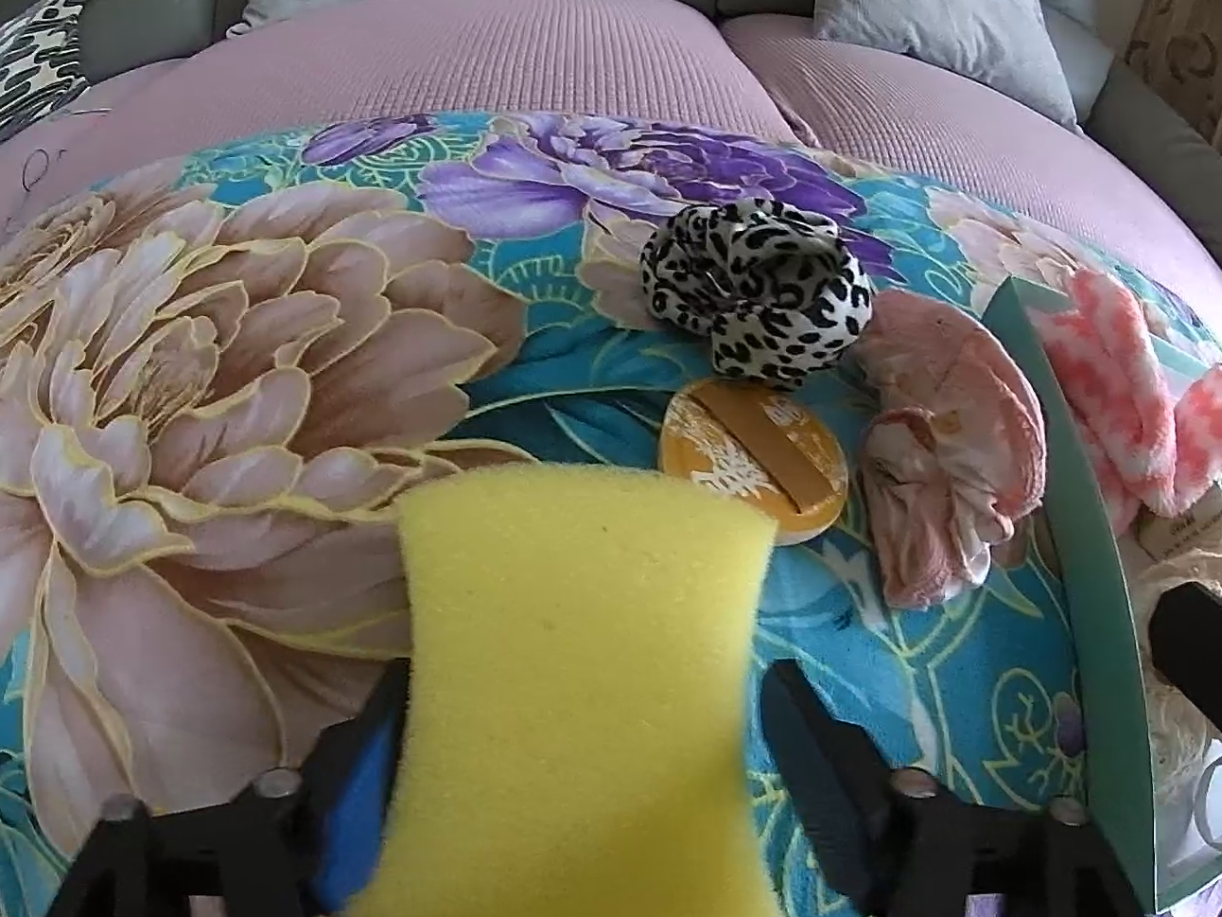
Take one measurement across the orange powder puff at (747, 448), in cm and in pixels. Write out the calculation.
Actual size ≈ 5.2 cm
Edge pixels: (670, 401), (845, 507)
Size in the image = √((845 - 670)² + (507 - 401)²) = 205 px
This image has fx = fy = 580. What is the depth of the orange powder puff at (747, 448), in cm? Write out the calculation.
Distance from the camera = focal length × actual size / size in the image = 580 × 5.2 / 205 = 14.7 cm
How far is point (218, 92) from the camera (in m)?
0.31
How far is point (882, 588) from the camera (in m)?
0.14
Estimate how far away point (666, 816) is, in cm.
8.7
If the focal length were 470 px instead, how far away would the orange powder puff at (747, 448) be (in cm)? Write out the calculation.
Distance from the camera = focal length × actual size / size in the image = 470 × 5.2 / 205 = 11.9 cm
